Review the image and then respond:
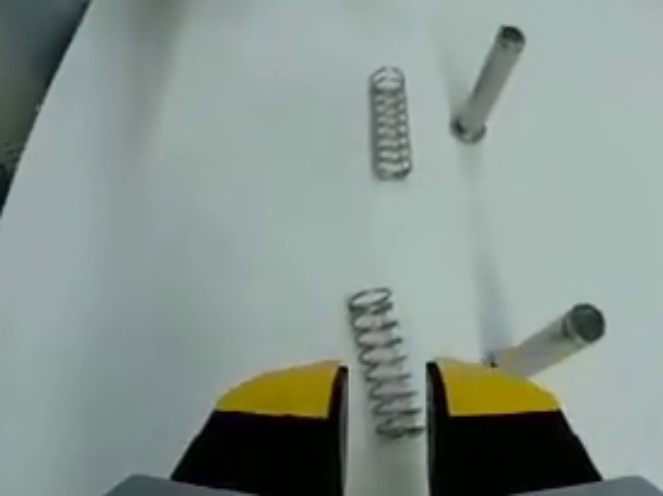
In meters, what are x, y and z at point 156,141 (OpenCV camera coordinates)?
(-0.073, -0.042, 0.201)

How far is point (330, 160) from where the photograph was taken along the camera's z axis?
20.7 centimetres

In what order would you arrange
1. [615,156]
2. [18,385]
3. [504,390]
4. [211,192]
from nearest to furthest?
[504,390] < [18,385] < [211,192] < [615,156]

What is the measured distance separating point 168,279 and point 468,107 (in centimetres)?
14.1

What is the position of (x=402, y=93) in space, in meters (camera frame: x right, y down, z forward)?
(0.032, -0.070, 0.222)

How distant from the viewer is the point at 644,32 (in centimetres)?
28.9

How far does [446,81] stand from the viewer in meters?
0.237

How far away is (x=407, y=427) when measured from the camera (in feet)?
0.516

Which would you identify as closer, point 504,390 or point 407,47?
point 504,390

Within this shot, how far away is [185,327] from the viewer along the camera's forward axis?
16.8cm

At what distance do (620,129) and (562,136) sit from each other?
0.043m

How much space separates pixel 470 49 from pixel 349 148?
0.332ft

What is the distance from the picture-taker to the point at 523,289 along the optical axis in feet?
0.618

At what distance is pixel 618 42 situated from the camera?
0.278 meters

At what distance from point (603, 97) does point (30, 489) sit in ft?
1.047

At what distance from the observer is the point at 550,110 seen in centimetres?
23.7
